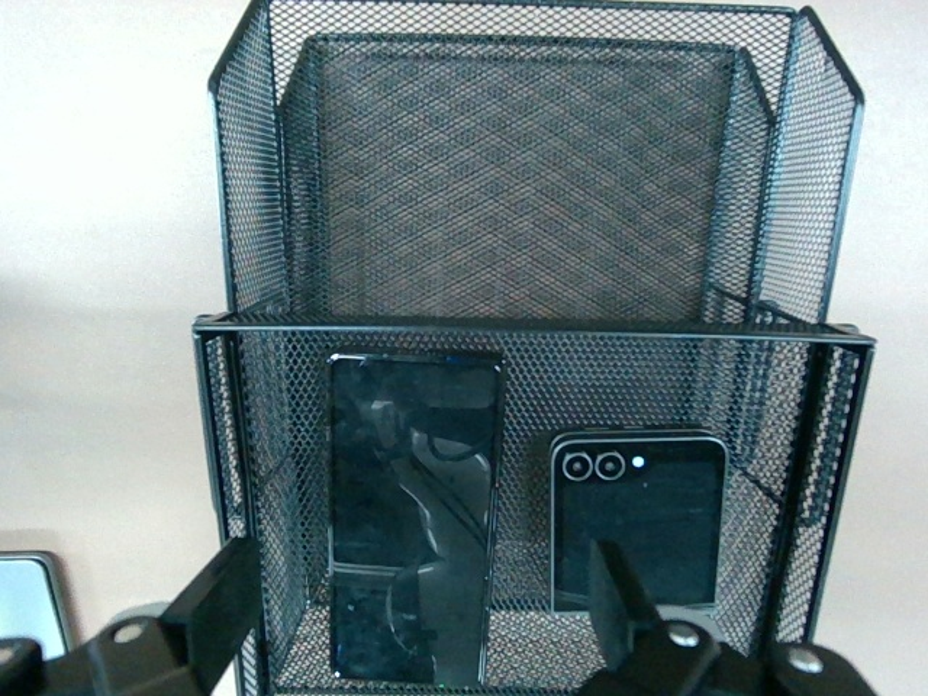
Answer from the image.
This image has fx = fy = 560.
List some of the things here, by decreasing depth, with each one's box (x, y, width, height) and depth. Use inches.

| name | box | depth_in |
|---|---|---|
| light blue smartphone | [0, 552, 72, 108] | 16.0 |
| black wire mesh basket | [210, 0, 653, 322] | 13.0 |
| black wire mesh basket | [194, 315, 679, 380] | 9.8 |
| black smartphone | [329, 352, 174, 335] | 9.1 |
| black smartphone | [550, 429, 178, 183] | 9.0 |

